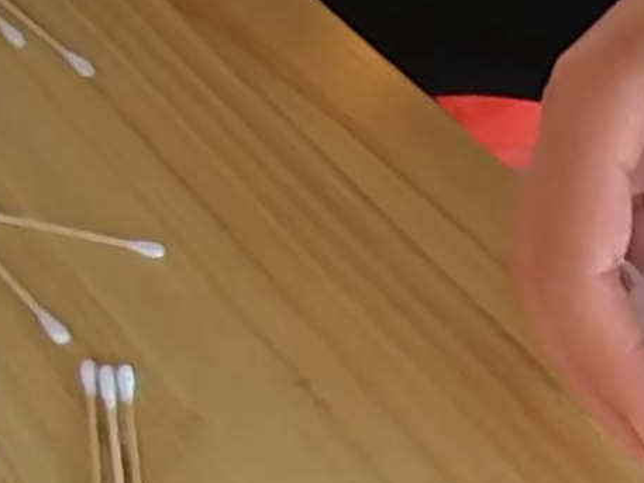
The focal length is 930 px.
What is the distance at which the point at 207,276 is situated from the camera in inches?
11.94

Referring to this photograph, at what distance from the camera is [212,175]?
0.319m

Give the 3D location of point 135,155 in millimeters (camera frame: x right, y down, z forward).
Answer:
(-64, -30, 323)

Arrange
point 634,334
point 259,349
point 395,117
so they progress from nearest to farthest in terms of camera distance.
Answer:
point 634,334, point 259,349, point 395,117

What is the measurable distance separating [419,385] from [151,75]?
14.6cm

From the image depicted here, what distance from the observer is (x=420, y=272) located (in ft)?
0.981

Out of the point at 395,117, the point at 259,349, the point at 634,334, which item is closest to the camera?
the point at 634,334

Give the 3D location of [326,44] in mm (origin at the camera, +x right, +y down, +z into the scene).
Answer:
(2, -71, 336)

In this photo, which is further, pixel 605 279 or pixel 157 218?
pixel 157 218

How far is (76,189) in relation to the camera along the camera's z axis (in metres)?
0.320

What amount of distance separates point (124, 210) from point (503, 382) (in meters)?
0.137

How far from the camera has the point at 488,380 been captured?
0.282 m

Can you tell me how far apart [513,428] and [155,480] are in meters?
0.108

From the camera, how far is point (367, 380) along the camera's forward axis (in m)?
0.286

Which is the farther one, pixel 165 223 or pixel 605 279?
pixel 165 223

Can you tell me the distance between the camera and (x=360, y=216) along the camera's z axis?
0.310m

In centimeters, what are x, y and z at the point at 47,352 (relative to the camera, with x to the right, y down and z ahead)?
(-8.7, 3.5, 29.6)

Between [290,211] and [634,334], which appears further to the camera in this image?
[290,211]

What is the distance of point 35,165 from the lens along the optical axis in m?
0.325

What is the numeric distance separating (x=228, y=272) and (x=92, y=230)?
50 mm

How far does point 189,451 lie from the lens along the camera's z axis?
28.1 cm

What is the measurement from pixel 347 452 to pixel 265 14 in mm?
159

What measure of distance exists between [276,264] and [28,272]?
81 millimetres
